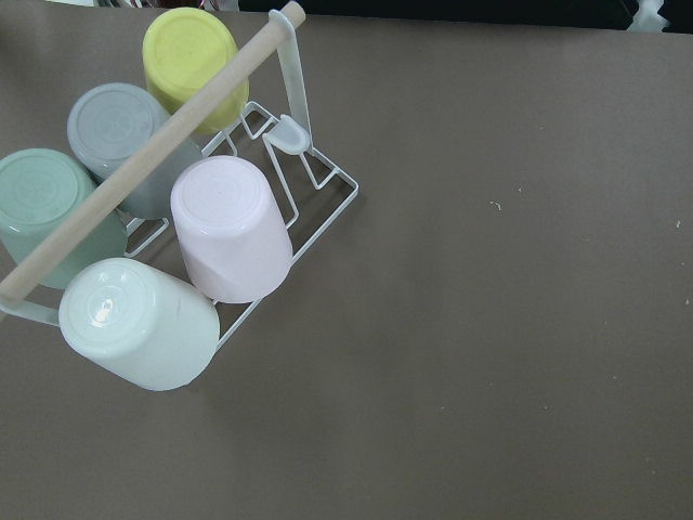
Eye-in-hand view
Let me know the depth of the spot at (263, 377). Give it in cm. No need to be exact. 42
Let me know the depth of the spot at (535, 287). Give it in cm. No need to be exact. 44
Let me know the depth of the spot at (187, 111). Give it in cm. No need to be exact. 29
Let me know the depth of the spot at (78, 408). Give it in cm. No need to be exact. 41
